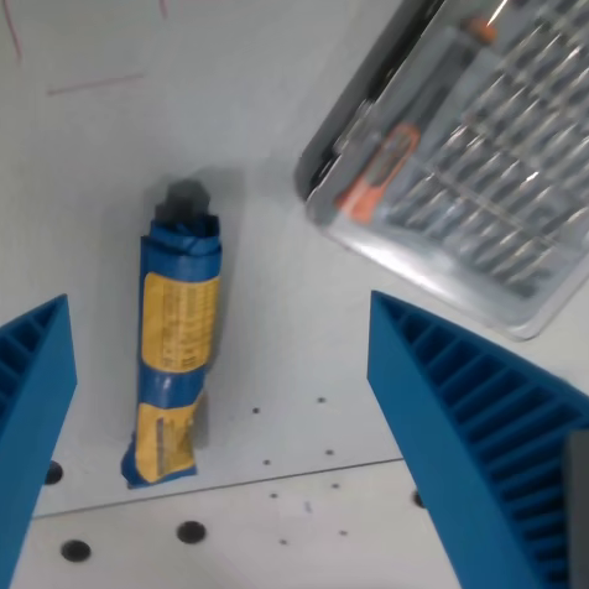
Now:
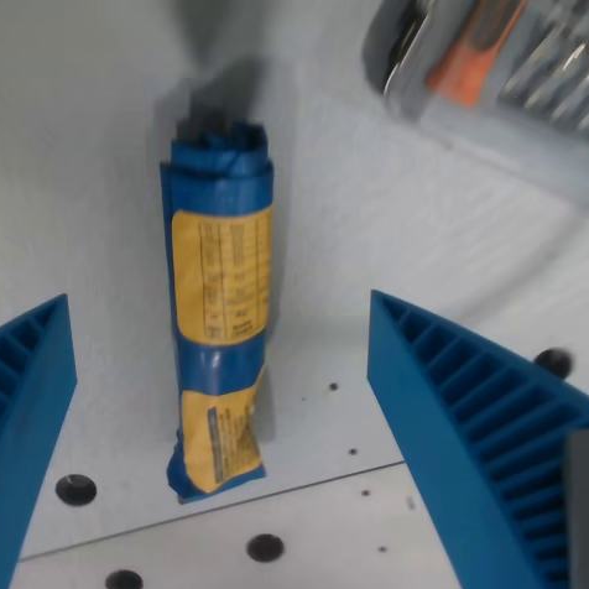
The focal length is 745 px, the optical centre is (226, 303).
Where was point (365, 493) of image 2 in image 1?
[273, 495]
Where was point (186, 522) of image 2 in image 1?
[130, 506]
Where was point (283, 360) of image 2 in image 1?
[219, 386]
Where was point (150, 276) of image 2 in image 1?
[124, 313]
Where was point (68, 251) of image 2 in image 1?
[64, 289]
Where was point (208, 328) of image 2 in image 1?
[164, 359]
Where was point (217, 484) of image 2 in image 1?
[158, 476]
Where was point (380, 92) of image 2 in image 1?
[305, 201]
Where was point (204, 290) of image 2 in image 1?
[164, 331]
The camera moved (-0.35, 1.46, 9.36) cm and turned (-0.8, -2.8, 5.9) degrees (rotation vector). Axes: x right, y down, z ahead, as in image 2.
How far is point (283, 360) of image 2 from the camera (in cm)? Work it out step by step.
Match in image 1: (219, 386)
Lens distortion: small
Corrected for the turn = (219, 386) rotated by (0.8, 2.8, -5.9) degrees = (263, 374)
Disparity in x = 263 − 283 = -20 px
Pixels from centre = 263 − 226 = 37 px
Depth = (focal length × move right − pixels from centre × move ahead) / disparity = (745 × (-0.35) − 37 × 9.36) / (-20) = (-260.75 − 346.32) / (-20) = -607.07 / (-20) = 30.4 cm
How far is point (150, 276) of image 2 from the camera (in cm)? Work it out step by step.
Match in image 1: (124, 313)
Lens distortion: small
Corrected for the turn = (124, 313) rotated by (0.8, 2.8, -5.9) degrees = (162, 311)
Disparity in y = 311 − 276 = 35 px
Pixels from centre = 311 − 303 = 8 px
Depth = (focal length × move down − pixels from centre × move ahead) / disparity = (745 × 1.46 − 8 × 9.36) / 35 = (1087.7 − 74.88) / 35 = 1012.82 / 35 = 28.9 cm
